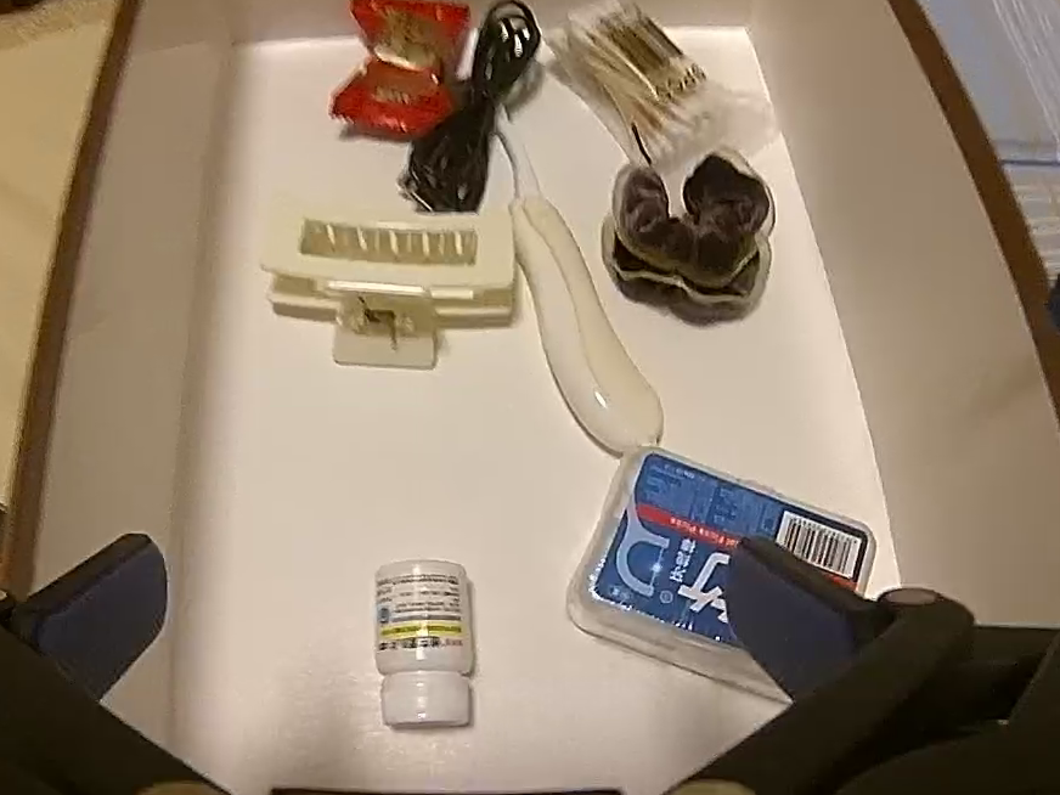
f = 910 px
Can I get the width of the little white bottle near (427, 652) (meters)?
0.030 meters
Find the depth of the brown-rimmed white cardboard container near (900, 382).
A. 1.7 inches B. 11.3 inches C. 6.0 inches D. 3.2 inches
B
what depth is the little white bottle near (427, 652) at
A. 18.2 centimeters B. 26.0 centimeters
B
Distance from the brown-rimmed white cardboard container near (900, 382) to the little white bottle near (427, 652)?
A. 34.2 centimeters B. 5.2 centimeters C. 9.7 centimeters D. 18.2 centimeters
D
